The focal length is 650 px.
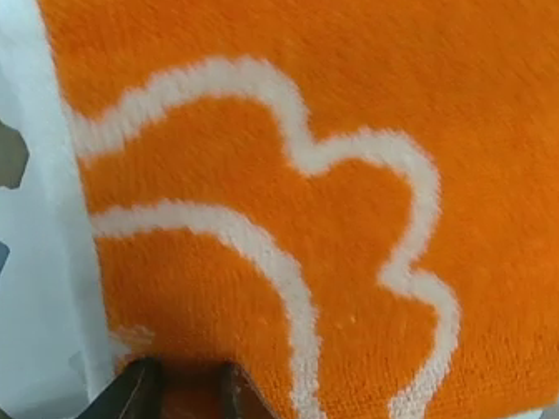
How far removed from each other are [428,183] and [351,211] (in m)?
0.018

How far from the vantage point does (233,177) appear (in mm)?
135

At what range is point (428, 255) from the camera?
0.498ft

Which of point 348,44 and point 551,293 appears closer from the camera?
point 348,44

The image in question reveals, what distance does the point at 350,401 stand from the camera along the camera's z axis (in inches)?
6.11

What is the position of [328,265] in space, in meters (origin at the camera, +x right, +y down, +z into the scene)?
(0.011, 0.013, 0.146)

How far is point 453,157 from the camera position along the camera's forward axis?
0.479 ft

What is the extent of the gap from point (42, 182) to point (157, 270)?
30 mm

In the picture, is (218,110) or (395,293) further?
(395,293)

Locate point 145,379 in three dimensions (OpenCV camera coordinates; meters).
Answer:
(-0.027, 0.035, 0.128)

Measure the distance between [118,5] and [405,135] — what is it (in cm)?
6.4

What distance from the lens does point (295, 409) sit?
0.500ft

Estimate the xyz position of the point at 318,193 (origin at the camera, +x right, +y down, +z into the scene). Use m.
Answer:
(0.008, -0.003, 0.141)

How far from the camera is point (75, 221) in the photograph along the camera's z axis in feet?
0.420

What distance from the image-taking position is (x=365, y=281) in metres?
0.150

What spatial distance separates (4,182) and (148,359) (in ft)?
0.158

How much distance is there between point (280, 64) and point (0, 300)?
0.076 m

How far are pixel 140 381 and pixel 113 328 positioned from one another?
0.056 ft

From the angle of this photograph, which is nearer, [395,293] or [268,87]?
[268,87]

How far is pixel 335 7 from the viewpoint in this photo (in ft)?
0.424

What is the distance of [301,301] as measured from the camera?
0.147 metres
